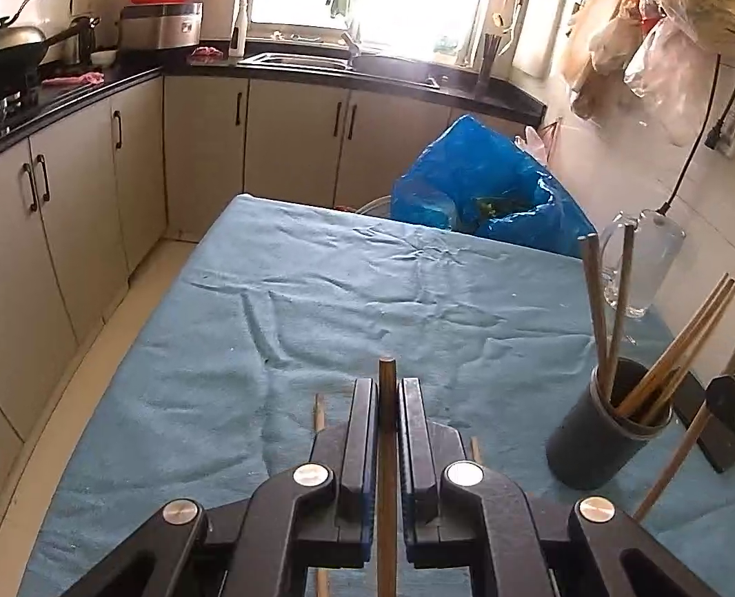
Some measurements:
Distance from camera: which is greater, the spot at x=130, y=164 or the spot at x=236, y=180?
the spot at x=236, y=180
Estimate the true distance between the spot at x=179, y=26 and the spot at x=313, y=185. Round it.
0.8 meters
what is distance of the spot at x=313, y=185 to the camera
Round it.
1.6 meters
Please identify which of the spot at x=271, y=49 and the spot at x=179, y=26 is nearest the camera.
the spot at x=179, y=26
